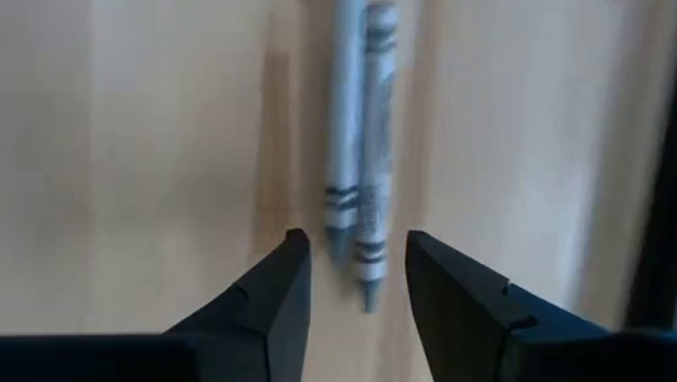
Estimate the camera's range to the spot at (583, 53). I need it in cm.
13.6 cm.
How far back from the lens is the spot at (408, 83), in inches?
4.9 in.
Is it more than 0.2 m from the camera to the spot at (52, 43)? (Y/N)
N.
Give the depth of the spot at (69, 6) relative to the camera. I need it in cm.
9.8 cm.
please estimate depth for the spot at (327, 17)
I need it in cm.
11.4 cm.
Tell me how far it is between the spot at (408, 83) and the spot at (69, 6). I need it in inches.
3.6 in.
